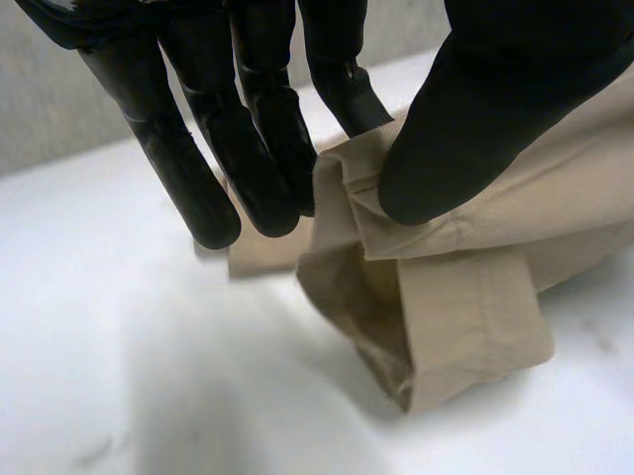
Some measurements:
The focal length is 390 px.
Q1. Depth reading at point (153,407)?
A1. Measured from the camera, point (153,407) is 22.2 cm away.

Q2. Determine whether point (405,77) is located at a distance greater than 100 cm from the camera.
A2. no

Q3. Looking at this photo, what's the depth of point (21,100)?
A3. The distance between the lens and point (21,100) is 56.9 cm.

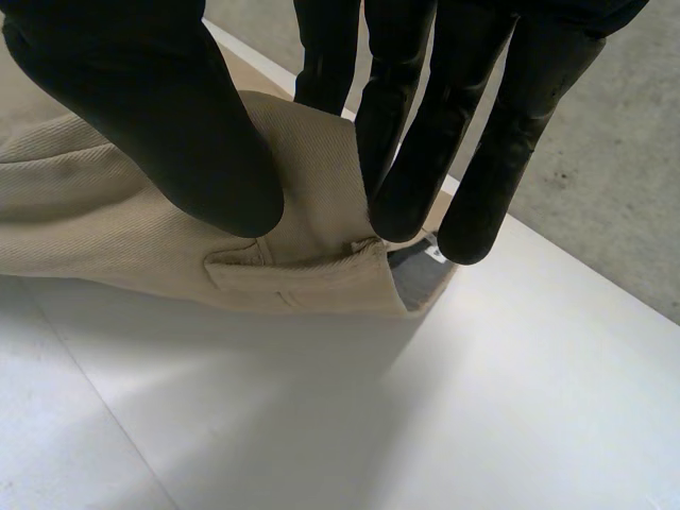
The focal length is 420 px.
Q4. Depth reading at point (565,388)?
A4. Measured from the camera, point (565,388) is 26.6 cm away.

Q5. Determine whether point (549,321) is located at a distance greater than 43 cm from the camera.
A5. no

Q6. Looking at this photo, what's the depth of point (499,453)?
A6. The distance between the lens and point (499,453) is 19.9 cm.

